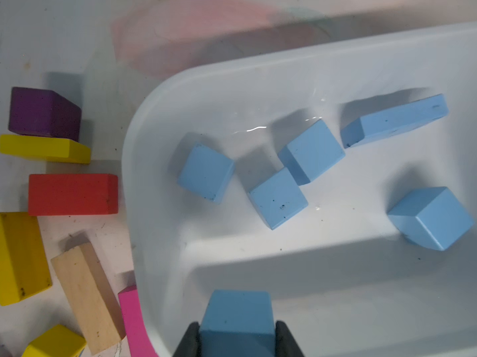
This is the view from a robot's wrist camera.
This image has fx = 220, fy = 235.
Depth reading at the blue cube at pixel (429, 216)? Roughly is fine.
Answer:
0.15 m
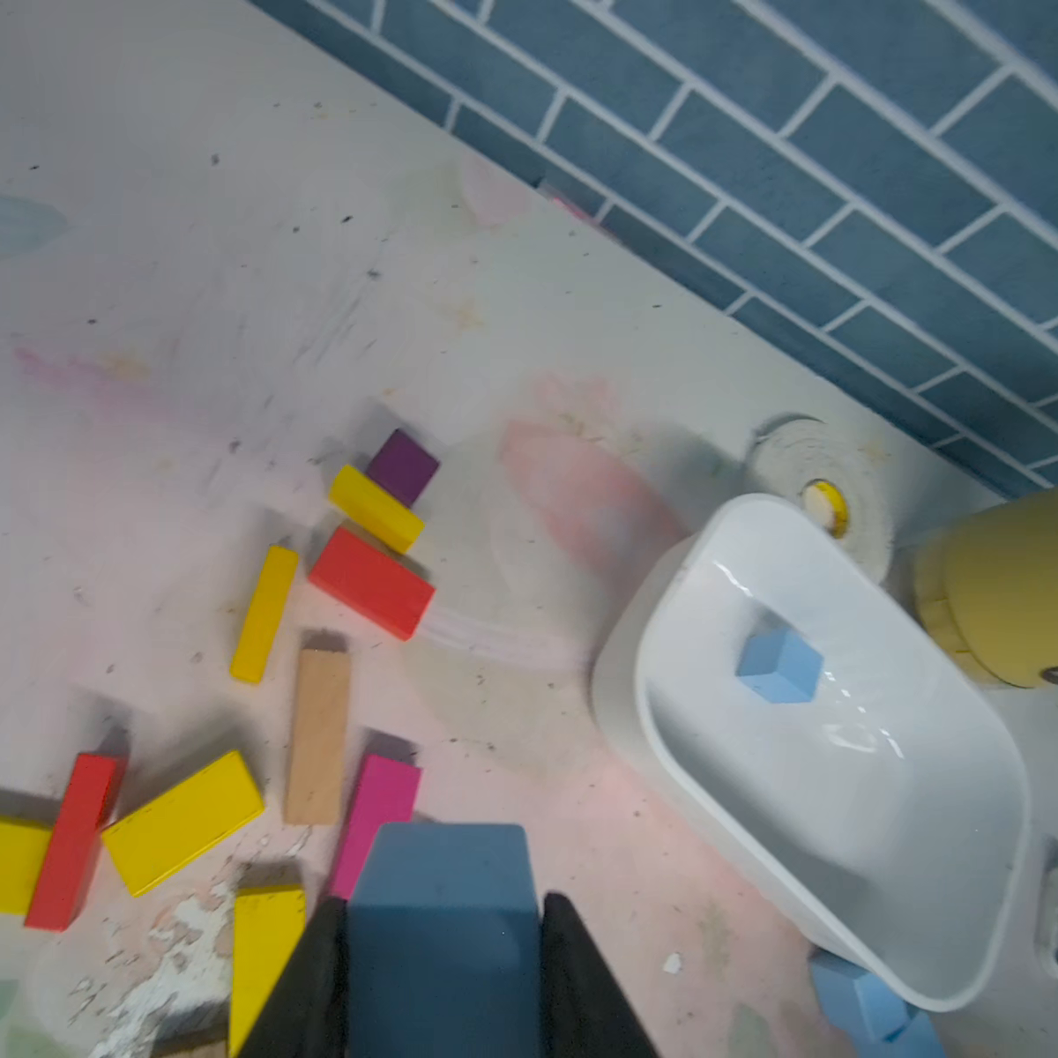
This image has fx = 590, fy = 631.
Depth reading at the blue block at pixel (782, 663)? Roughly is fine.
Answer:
0.36 m
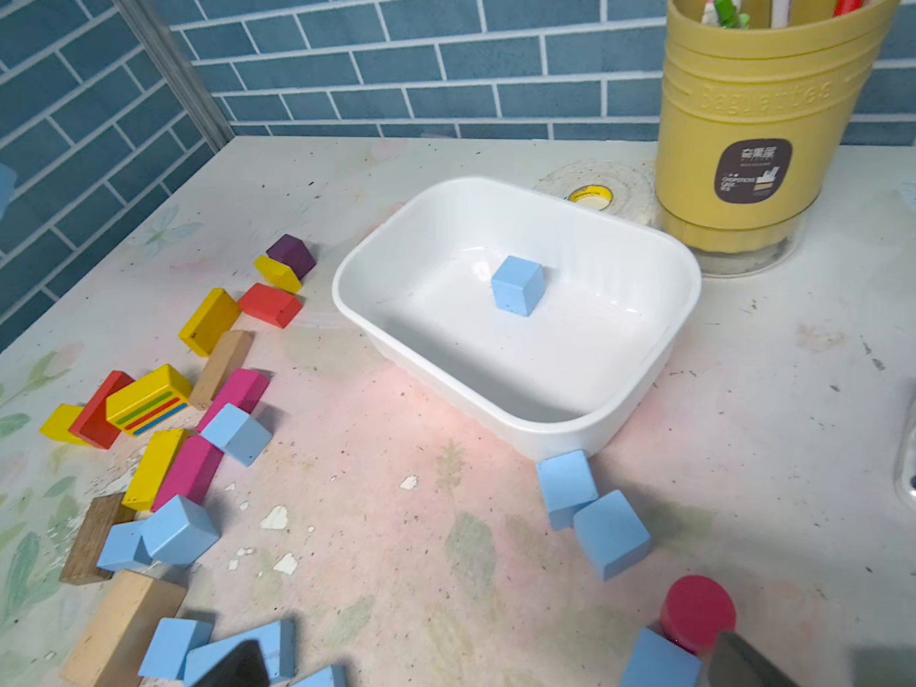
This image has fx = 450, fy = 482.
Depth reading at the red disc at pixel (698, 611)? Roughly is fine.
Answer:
0.21 m
